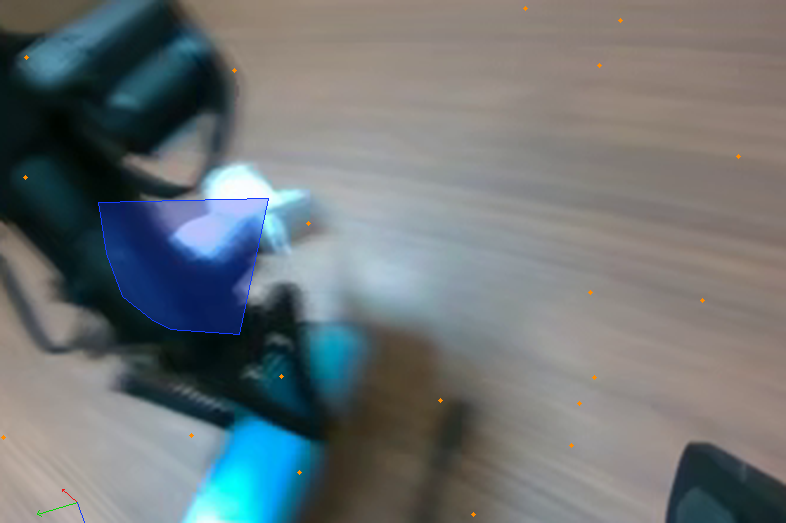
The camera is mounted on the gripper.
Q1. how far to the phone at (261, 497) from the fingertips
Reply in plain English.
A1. From the fingertips, the distance to the phone at (261, 497) comes to 286 mm.

